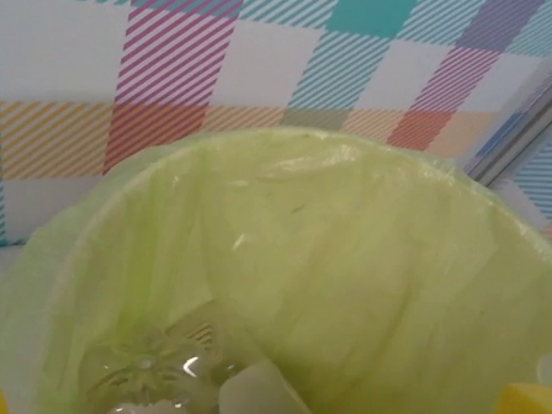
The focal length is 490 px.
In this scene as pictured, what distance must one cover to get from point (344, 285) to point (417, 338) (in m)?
0.06

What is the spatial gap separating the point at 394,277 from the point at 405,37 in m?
0.29

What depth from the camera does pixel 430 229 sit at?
0.28 m

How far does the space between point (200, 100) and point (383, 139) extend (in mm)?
271

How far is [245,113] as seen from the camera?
18.88 inches

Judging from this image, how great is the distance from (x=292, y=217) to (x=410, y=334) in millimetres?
113

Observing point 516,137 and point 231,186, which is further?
point 516,137

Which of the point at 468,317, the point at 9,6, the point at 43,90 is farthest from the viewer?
the point at 43,90

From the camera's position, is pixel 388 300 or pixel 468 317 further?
pixel 388 300

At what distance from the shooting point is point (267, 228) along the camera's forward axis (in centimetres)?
28.3

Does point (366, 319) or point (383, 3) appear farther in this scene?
point (383, 3)

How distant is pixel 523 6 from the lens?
533 mm

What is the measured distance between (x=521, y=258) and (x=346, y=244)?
0.10m

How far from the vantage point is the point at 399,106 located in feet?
1.90

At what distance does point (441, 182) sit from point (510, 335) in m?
0.09

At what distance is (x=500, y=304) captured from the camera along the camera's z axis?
269 mm

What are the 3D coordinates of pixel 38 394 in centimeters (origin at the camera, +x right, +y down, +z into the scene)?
(-5.9, 4.7, 11.5)

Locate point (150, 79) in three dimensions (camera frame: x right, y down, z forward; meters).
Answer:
(-0.104, -0.106, 0.401)

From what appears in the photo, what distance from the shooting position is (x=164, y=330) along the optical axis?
0.986 ft

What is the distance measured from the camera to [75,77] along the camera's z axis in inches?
14.52

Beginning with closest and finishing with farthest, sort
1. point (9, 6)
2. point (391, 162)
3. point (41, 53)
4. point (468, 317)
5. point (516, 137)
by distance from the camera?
point (391, 162), point (468, 317), point (9, 6), point (41, 53), point (516, 137)

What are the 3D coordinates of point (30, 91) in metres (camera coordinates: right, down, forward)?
(-0.188, -0.088, 0.361)

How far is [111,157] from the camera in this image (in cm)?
44.8
